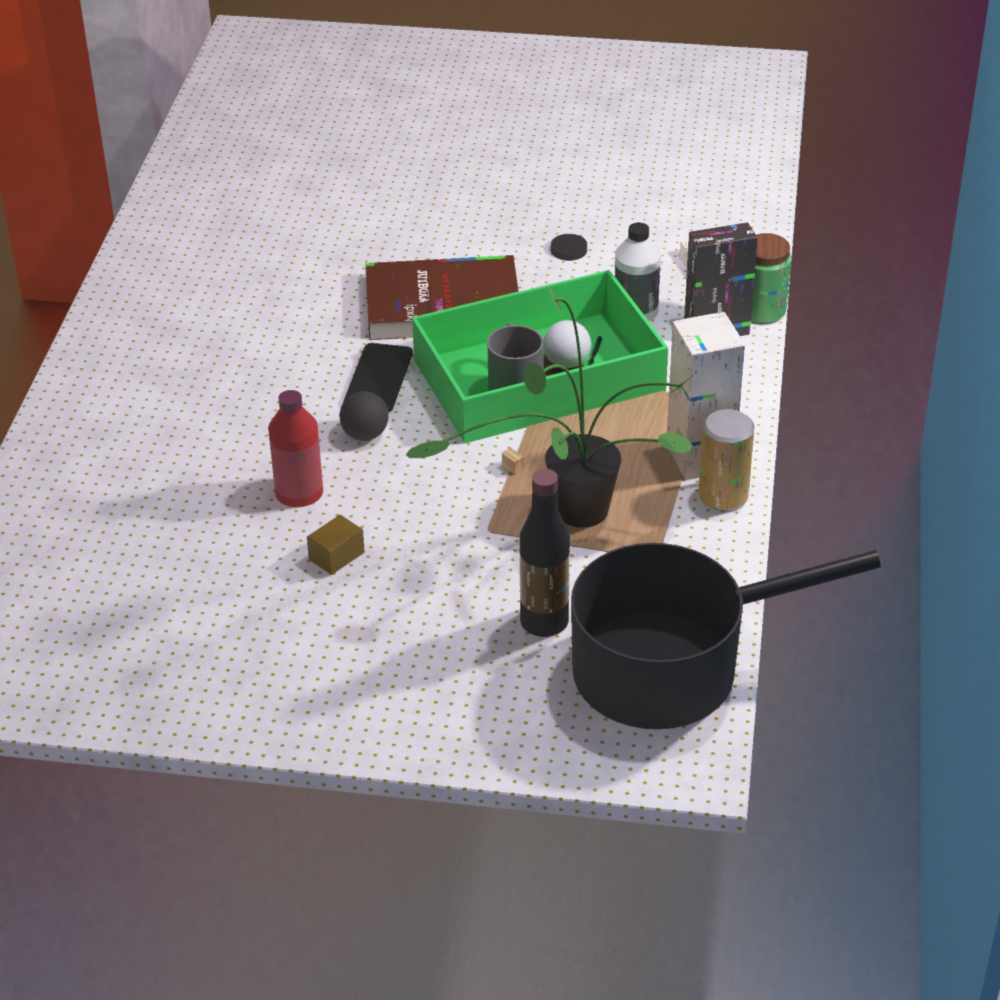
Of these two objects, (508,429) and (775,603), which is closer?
(508,429)

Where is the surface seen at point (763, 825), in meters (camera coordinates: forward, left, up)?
(3.499, -0.431, -0.532)

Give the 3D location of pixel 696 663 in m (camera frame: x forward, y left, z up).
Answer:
(2.429, -0.223, -0.186)

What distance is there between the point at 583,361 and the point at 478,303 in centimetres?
16.9

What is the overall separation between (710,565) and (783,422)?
1.779 metres

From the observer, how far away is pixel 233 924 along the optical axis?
336.2 cm

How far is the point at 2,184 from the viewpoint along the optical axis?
4431mm

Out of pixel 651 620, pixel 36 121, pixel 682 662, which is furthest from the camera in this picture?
pixel 36 121

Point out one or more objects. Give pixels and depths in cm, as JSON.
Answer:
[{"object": "phone", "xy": [381, 371], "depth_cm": 299.7}]

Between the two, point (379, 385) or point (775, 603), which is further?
point (775, 603)

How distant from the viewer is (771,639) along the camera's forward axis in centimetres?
382.2

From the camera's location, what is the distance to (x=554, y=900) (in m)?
3.390

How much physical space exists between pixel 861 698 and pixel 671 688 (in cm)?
134.2

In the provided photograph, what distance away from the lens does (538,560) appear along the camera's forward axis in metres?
2.527

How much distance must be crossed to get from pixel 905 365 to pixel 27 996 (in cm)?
219.6

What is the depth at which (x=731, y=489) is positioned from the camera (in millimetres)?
2752

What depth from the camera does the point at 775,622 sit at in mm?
3854

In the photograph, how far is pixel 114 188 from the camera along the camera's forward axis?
4.274 meters
